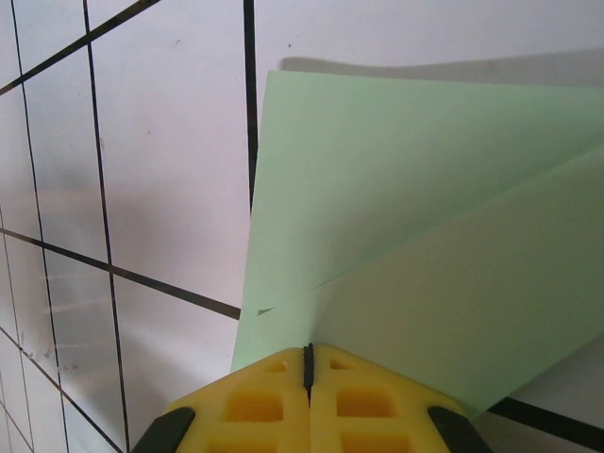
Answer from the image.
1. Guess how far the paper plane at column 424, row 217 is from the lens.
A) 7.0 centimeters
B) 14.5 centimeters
A
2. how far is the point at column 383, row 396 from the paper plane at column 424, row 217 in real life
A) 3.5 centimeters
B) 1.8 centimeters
A
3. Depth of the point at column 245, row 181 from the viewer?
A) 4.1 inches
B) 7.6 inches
A
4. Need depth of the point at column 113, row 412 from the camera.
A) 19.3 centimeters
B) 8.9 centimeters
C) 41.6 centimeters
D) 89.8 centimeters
A
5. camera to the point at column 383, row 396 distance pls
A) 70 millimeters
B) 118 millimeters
A
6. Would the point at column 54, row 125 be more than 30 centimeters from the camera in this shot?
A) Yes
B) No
B
